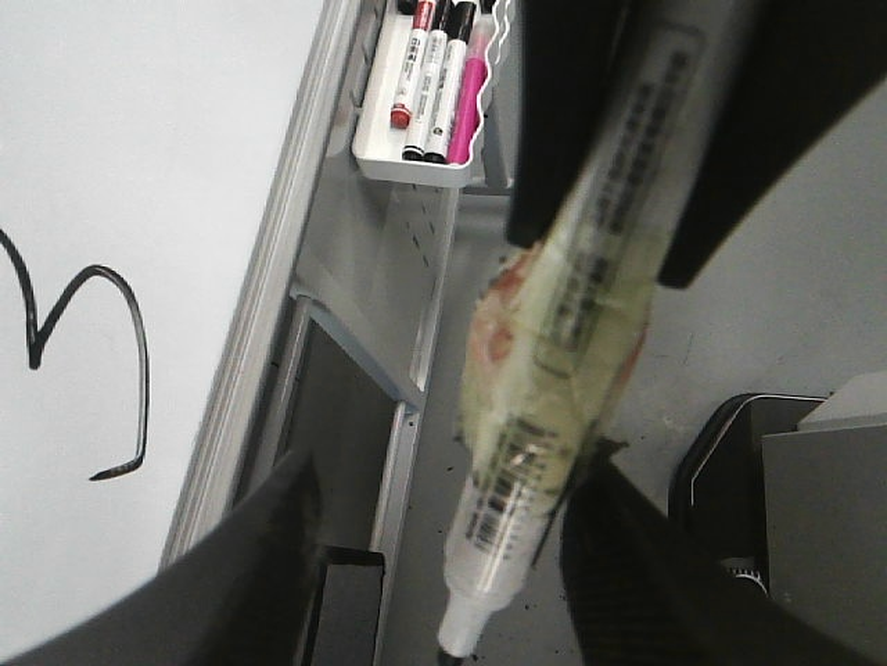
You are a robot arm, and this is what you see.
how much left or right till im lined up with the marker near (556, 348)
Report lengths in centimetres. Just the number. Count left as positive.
-1.5

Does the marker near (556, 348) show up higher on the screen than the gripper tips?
yes

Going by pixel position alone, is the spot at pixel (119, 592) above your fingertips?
no

